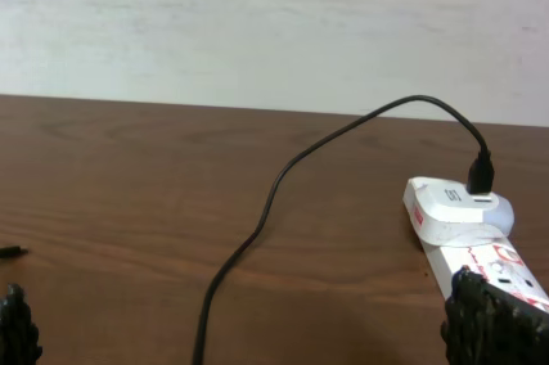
Fingertips to the small plug at (481,171), what's the distance? 310 millimeters
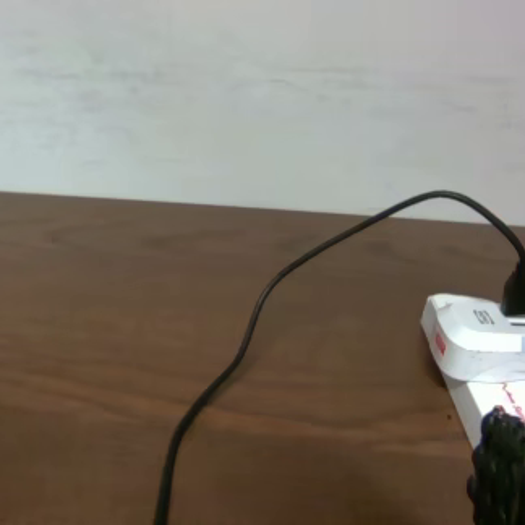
Fingertips to the small plug at (519,290), what's the distance? 309 millimeters
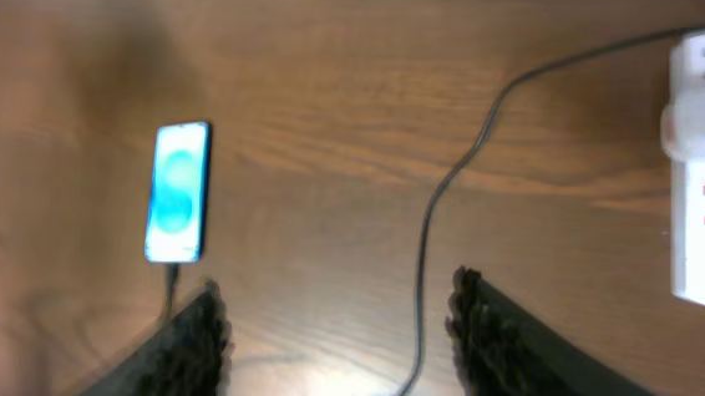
Fingertips to the white adapter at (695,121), what's the distance? 318 millimeters
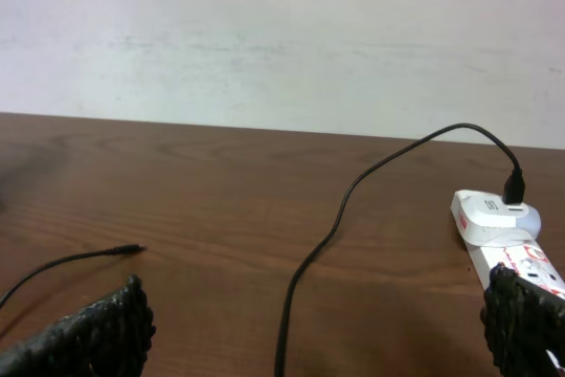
Fingertips to the small plug at (514,187), what's the distance? 309 millimeters
